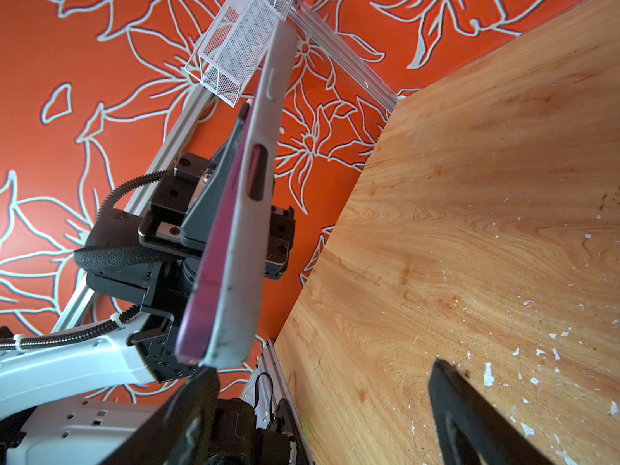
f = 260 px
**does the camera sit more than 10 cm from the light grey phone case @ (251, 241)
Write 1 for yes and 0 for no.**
0

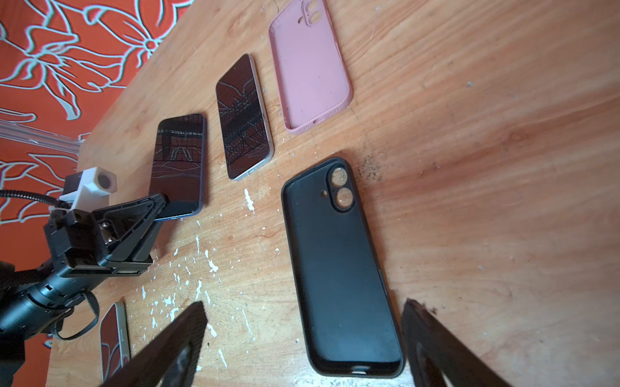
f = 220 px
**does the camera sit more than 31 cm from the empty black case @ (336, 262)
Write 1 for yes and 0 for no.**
0

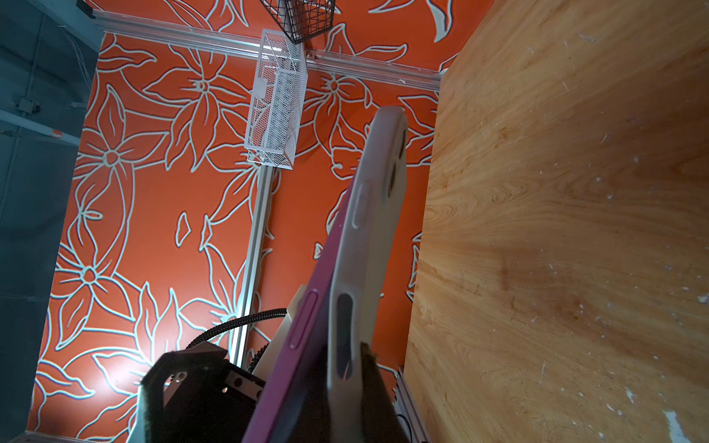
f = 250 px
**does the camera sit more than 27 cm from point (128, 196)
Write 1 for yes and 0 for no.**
1

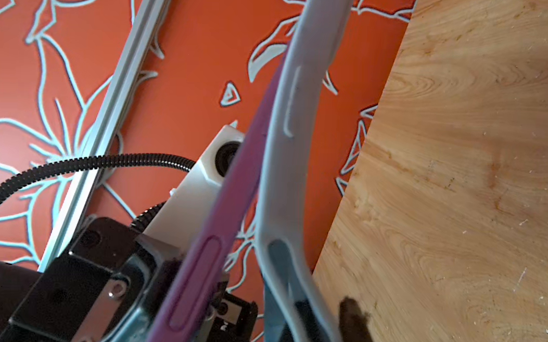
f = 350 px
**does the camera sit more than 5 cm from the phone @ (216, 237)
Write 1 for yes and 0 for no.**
1

